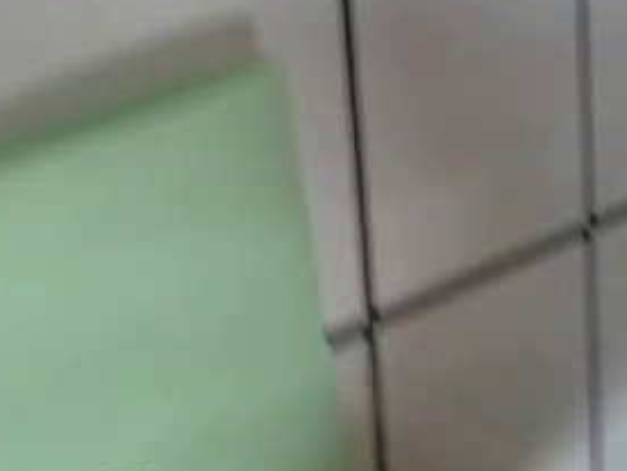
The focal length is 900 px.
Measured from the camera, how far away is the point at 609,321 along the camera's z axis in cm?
29.5

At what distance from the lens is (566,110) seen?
0.865 ft

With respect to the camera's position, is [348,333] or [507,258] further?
[507,258]

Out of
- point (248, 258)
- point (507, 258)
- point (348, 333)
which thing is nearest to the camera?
point (248, 258)

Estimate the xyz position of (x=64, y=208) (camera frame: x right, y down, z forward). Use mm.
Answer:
(-42, -5, 149)

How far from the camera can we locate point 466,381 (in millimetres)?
241

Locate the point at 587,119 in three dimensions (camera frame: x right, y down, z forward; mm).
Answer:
(79, -34, 273)

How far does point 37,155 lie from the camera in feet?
0.471

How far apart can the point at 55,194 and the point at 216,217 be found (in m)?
0.036

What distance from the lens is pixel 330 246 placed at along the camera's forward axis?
198mm

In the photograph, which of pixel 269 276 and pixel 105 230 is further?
pixel 269 276

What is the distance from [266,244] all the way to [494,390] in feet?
0.316

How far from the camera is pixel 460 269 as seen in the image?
0.768 feet

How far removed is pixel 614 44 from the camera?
28.0 cm

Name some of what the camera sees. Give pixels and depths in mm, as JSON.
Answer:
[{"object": "sheet", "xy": [57, 301], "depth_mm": 150}]

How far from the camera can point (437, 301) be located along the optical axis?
229mm

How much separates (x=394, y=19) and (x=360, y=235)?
0.049 m

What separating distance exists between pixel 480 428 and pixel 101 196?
5.38 inches
